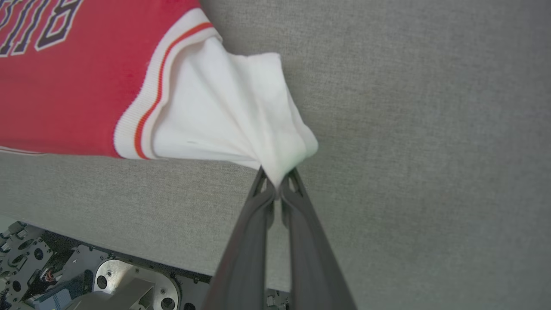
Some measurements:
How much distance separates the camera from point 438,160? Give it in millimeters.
142
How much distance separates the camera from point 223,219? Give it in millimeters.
157
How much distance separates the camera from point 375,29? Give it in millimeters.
139
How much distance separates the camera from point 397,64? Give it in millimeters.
140
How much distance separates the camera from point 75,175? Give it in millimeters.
162
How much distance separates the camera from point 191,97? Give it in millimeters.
123
